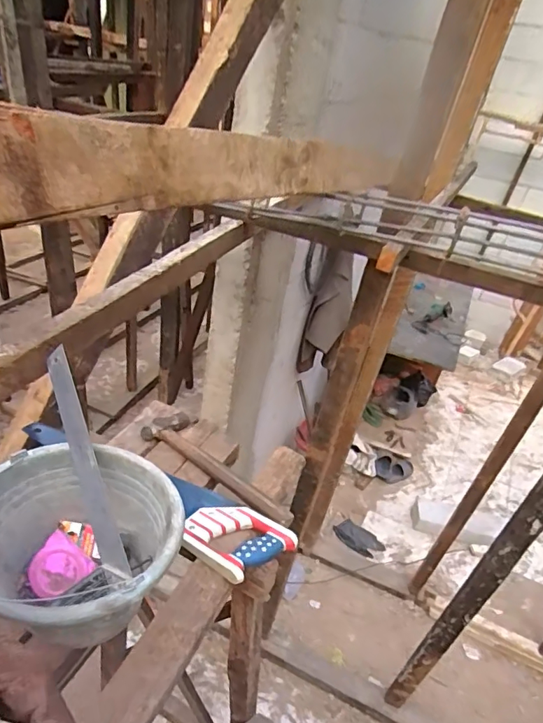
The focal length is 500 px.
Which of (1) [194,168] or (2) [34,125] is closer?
(2) [34,125]

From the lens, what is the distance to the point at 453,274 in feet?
3.68

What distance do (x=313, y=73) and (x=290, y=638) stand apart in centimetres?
202.2

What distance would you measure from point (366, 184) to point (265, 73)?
0.41m

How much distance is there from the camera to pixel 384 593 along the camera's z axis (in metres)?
2.32

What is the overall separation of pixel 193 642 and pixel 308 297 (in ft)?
5.97

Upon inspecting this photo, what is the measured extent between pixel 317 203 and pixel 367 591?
1945 millimetres

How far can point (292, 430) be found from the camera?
266.3 cm

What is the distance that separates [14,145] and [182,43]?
5.412 feet

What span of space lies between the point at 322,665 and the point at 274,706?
10.90 inches

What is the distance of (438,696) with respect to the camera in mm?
1898

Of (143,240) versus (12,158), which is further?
(143,240)

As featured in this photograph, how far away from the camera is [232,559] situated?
638 millimetres

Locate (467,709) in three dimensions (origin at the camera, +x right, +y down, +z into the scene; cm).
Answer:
(80.3, 144.6, 186.8)

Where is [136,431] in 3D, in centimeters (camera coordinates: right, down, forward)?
(-25.2, 14.0, 88.7)

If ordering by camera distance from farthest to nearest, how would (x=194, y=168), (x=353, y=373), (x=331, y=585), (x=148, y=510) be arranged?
(x=331, y=585) → (x=353, y=373) → (x=148, y=510) → (x=194, y=168)

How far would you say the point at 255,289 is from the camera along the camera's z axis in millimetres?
1569

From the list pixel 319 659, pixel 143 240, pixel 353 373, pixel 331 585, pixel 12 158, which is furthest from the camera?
pixel 331 585

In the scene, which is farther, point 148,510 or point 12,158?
point 148,510

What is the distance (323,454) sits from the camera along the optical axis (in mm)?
1470

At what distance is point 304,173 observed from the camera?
2.689ft

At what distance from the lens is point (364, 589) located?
233.3 cm

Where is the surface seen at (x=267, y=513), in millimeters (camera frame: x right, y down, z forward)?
(-8, 241, 729)
